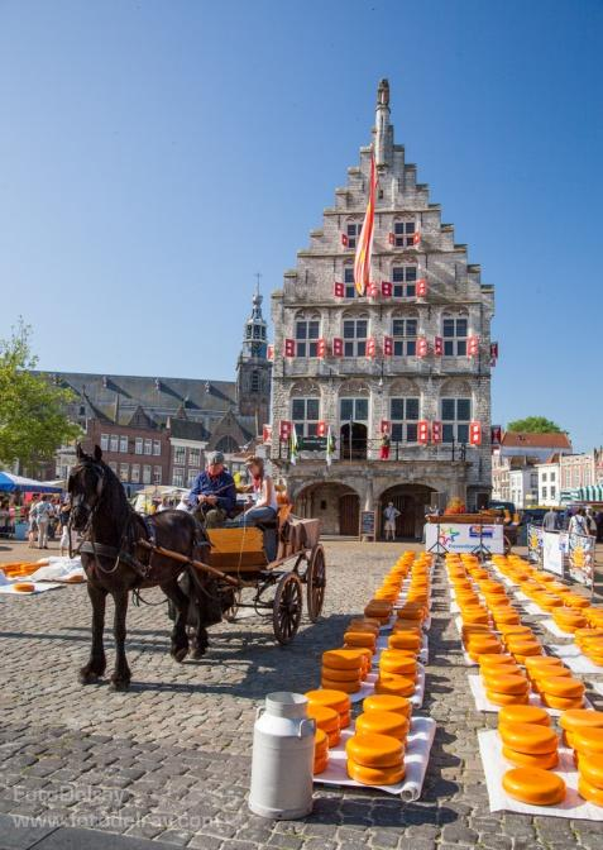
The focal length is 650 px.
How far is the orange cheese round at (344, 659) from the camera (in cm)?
549.8
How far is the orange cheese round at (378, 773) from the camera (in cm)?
375.4
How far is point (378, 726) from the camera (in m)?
4.141
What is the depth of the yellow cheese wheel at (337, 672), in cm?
544.5
